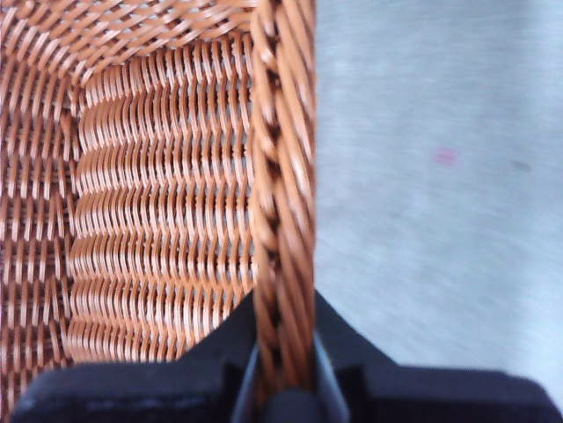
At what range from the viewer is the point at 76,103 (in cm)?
23.9

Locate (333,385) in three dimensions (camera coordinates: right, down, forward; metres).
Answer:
(0.008, 0.031, 0.070)

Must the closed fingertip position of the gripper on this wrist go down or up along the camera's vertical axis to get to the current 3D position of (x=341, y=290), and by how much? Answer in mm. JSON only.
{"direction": "down", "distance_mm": 23}

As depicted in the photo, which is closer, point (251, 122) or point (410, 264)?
point (251, 122)

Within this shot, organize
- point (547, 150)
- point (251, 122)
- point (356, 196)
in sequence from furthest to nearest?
point (356, 196) > point (547, 150) > point (251, 122)

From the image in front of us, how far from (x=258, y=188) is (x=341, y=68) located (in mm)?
190

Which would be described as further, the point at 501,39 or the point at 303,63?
the point at 501,39

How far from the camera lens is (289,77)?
0.09 meters

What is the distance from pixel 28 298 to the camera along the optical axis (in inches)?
8.65

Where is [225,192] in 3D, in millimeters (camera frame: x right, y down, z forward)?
(-29, -8, 183)

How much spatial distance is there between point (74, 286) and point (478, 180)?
0.770ft

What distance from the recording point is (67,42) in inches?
8.46

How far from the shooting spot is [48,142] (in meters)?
0.23

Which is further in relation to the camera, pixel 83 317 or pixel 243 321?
pixel 83 317

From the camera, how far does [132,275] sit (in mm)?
207

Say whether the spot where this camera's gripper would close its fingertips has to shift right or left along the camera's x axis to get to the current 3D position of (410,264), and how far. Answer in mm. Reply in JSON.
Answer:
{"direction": "right", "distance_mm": 70}

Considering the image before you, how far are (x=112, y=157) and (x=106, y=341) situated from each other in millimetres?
100

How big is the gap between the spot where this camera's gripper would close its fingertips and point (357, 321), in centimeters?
11.7

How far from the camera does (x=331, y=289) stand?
0.801 feet

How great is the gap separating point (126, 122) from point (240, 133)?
3.09 inches

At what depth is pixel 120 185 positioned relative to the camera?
217 millimetres

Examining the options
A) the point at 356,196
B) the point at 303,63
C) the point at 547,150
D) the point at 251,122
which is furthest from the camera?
the point at 356,196

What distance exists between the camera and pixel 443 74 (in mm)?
230

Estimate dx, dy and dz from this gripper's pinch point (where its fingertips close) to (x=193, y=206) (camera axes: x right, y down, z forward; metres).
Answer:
(-0.046, -0.028, 0.056)

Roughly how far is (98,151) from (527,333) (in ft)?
0.82

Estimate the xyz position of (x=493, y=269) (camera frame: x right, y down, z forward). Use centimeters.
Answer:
(10.8, 3.1, 21.0)

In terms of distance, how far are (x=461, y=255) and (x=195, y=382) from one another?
0.19 meters
